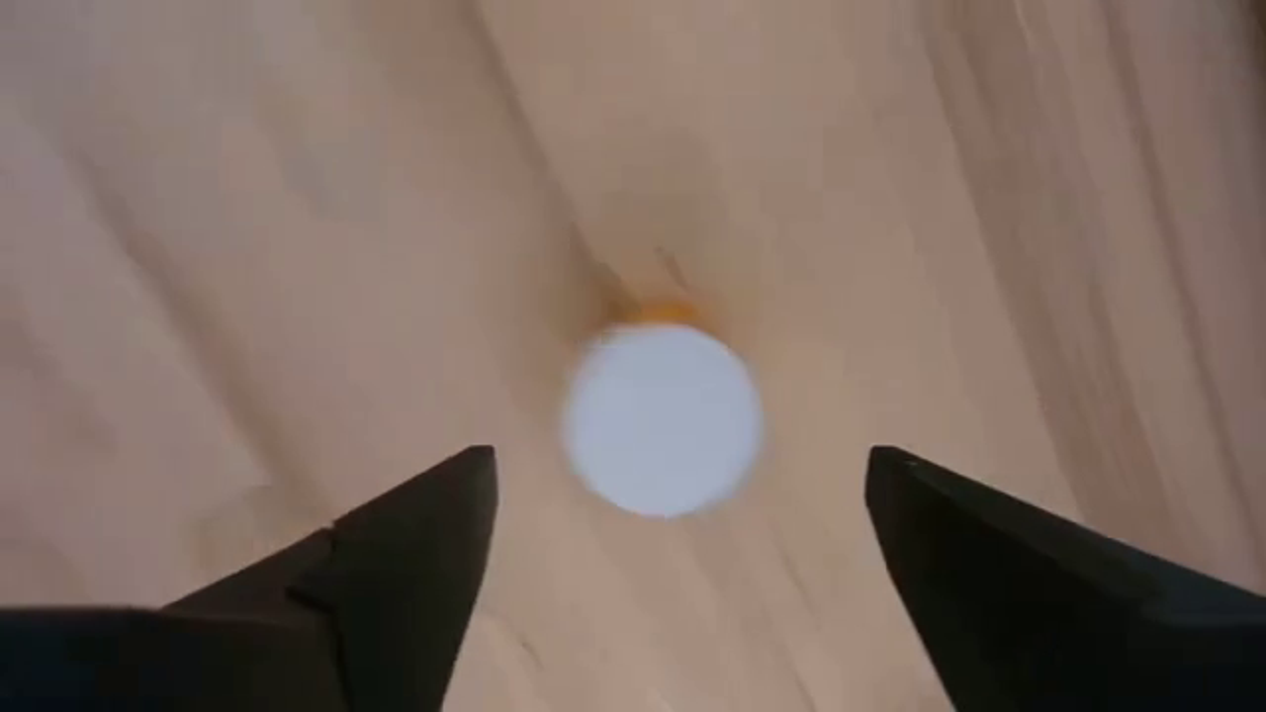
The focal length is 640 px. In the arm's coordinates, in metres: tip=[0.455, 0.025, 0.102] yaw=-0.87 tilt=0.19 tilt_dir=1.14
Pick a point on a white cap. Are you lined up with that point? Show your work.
White cap: pixel (663, 418)
Going straight down, the gripper lands at: (686, 418)
Offset right in the image ≈ -0.005 m
Offset up in the image ≈ 0.000 m
Image right, in the arm's axes = (cos(yaw), sin(yaw)) = (cos(-0.87), sin(-0.87)) = (0.645, -0.764)
Image up, in the arm's axes = (-sin(yaw), cos(yaw)) = (0.764, 0.645)
Move = offset right × image right + offset up × image up = -0.005 × (0.645, -0.764) + 0.000 × (0.764, 0.645) = (-0.003, 0.004) m
Target = tip + move = (0.455, 0.025) + (-0.003, 0.004) = (0.452, 0.029) m
Length of the move = √((-0.003)² + 0.004²) = 0.005 m
Lined up (within 0.02 m)? 0.005 < 0.02, so yes
